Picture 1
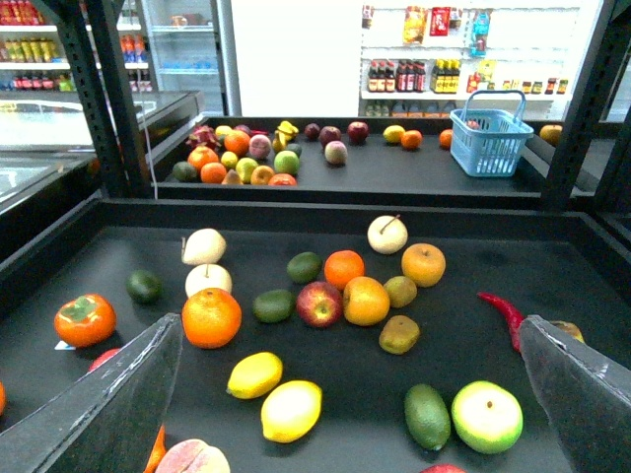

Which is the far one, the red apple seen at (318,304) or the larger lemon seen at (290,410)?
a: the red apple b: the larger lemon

a

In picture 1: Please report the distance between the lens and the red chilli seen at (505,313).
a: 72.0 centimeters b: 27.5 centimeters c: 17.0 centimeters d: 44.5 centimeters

a

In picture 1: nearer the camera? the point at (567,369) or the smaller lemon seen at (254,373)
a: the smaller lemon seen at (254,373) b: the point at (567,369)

b

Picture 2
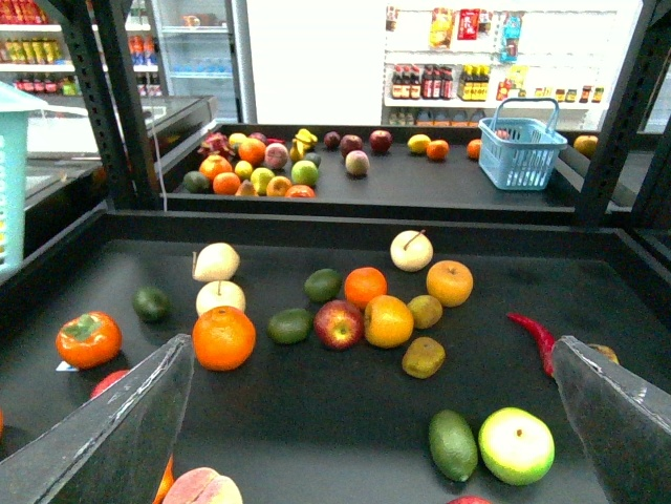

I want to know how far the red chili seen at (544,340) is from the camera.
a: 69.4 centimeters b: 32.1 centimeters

a

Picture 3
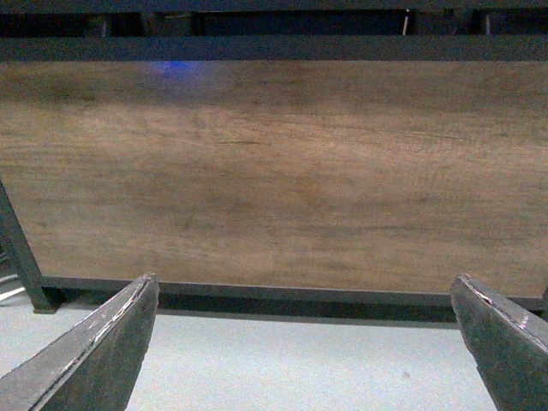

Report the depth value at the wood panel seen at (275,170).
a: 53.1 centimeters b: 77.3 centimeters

a

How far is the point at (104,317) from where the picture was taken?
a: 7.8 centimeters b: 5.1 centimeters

a

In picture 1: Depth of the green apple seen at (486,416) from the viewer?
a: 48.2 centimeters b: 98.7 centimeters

a

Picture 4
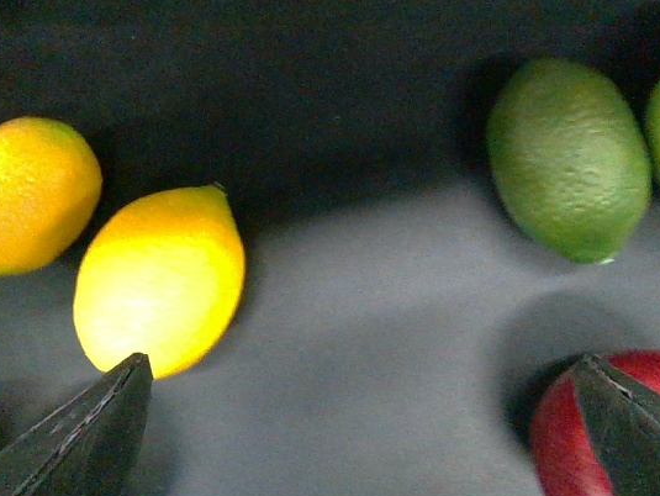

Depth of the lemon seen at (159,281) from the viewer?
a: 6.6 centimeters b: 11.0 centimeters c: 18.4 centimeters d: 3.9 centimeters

c

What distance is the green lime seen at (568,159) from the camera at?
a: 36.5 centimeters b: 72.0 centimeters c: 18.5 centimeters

c

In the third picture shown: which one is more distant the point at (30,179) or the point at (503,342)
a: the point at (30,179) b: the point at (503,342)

a

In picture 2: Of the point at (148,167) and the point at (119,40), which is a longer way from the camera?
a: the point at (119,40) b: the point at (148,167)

b

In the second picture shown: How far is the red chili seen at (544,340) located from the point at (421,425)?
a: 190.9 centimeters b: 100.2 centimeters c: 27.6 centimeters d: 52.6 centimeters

c

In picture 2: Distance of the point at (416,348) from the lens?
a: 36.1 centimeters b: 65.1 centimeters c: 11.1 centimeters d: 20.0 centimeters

b

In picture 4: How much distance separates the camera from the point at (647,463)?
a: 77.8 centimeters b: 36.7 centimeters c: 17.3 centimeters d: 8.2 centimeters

d

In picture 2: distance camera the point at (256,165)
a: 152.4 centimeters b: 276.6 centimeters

a

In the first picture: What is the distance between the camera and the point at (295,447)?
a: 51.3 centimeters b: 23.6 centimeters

a

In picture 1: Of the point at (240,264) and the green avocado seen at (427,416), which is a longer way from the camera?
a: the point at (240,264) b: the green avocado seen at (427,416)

a

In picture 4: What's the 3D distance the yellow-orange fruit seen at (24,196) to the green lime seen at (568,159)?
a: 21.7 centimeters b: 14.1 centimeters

a

